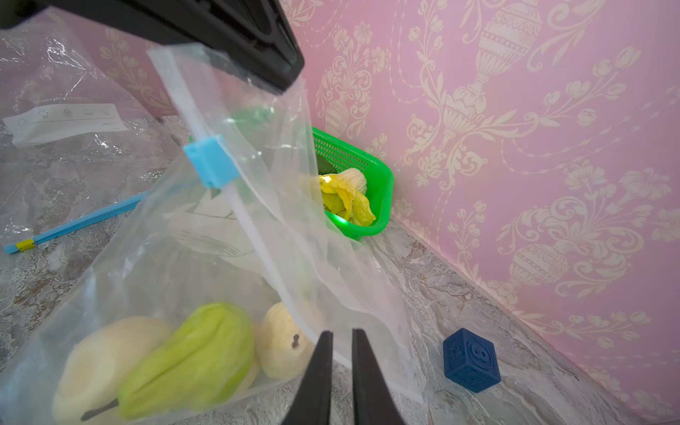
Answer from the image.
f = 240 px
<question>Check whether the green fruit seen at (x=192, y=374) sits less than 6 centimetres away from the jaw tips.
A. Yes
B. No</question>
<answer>B. No</answer>
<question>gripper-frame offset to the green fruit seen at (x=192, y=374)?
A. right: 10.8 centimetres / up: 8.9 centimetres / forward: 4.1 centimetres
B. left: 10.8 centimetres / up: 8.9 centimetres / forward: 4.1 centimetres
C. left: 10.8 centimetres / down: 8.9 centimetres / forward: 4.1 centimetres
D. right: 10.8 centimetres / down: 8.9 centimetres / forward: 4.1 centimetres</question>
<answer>C. left: 10.8 centimetres / down: 8.9 centimetres / forward: 4.1 centimetres</answer>
